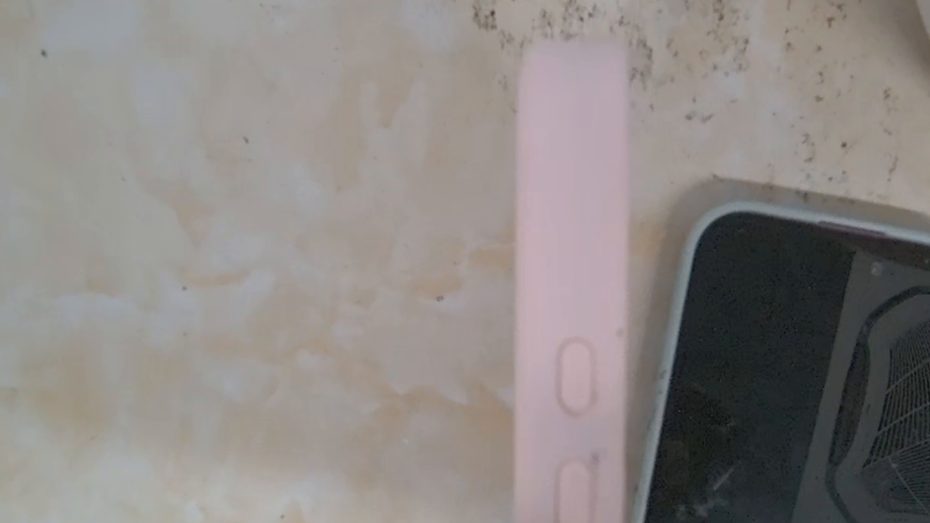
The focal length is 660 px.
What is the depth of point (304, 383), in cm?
17.0
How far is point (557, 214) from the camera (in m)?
0.07
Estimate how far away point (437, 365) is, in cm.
16.8
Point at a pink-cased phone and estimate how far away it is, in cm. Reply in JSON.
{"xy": [570, 107], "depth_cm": 6.6}
